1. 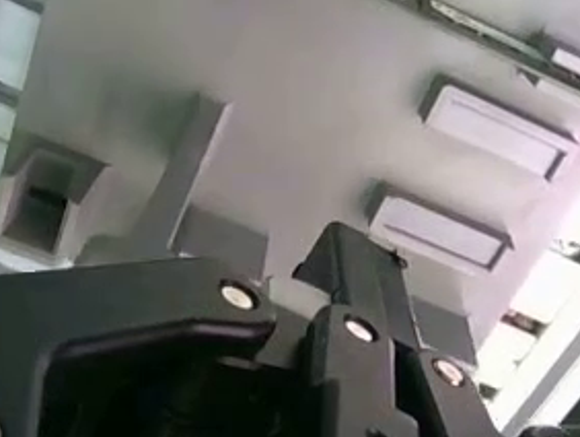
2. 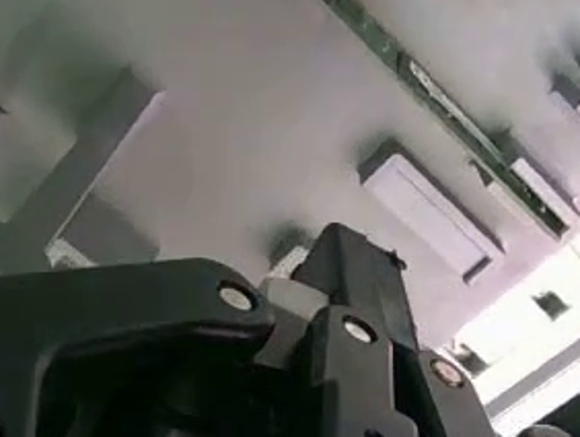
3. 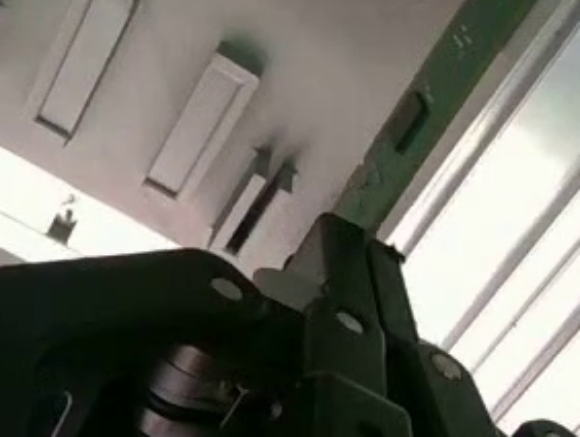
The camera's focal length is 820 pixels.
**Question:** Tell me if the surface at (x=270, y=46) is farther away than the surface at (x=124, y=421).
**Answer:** Yep.

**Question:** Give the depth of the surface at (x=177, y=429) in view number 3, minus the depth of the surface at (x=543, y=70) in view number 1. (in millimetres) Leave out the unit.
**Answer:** -175

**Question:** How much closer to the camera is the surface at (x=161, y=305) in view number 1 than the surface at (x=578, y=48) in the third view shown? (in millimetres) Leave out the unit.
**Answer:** 187

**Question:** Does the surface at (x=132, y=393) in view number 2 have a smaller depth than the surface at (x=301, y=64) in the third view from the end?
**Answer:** Yep.

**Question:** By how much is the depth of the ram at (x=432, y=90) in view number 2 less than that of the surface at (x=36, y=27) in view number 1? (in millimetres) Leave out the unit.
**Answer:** 42

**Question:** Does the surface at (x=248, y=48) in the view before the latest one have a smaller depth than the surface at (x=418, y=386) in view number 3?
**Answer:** Nope.

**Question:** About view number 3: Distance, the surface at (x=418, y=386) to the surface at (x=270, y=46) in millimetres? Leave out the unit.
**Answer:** 188

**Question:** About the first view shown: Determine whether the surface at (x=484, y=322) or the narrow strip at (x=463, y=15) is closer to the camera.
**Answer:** narrow strip at (x=463, y=15)

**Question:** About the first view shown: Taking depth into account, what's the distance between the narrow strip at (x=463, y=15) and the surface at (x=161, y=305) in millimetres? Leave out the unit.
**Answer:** 223

